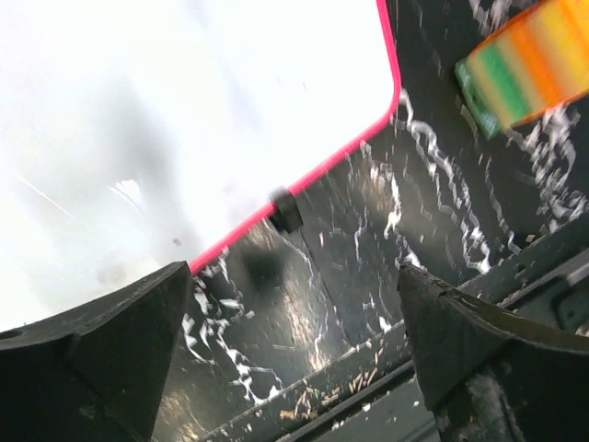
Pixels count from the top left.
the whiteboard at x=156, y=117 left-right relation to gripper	Left.
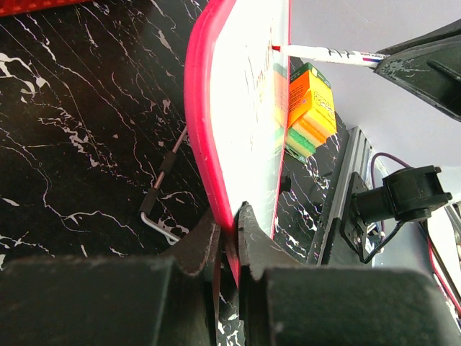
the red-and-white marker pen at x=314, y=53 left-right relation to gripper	Right.
